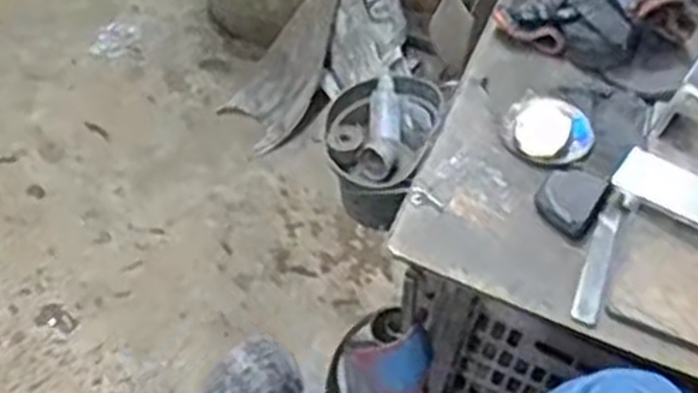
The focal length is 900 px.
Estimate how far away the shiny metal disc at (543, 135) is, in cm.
83.8
